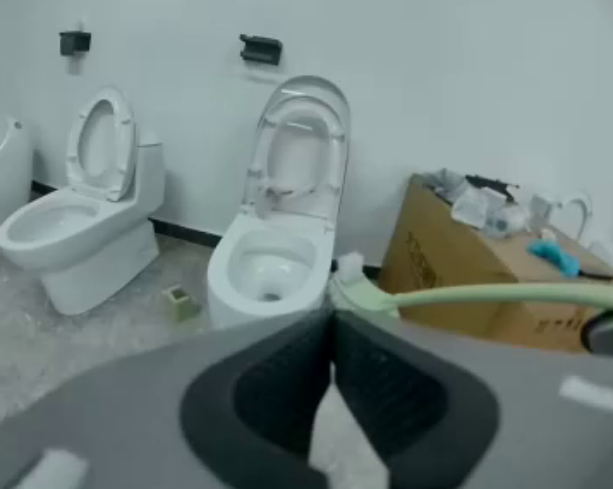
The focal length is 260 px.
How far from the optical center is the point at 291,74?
3.229 ft

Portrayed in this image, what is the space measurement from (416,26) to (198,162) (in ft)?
4.065

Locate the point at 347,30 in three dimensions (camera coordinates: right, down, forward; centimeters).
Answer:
(16.9, -90.9, 85.5)

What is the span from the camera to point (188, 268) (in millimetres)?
1303

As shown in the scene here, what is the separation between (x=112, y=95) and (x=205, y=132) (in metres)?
0.458

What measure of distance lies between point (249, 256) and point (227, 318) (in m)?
0.373

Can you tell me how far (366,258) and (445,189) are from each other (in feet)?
2.118

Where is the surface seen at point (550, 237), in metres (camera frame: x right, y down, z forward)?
(0.867, 0.023, 0.722)

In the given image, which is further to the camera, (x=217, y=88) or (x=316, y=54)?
(x=217, y=88)

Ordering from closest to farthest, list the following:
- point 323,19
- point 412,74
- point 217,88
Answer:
point 323,19
point 412,74
point 217,88

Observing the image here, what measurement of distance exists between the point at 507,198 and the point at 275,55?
4.351 feet

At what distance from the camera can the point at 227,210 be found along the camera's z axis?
1.351 meters

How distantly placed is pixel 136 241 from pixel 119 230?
19.2cm

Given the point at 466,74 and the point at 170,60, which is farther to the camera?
the point at 170,60

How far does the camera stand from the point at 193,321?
3.452 ft

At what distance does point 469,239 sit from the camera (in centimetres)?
64.7

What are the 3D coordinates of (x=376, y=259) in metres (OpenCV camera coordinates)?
(0.389, 0.093, 1.431)

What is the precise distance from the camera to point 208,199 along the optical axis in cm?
133.1

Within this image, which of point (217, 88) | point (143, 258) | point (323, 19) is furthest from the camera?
point (143, 258)

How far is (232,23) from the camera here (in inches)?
34.53

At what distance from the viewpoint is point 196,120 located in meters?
1.125

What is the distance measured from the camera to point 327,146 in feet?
3.078

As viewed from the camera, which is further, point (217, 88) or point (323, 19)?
point (217, 88)
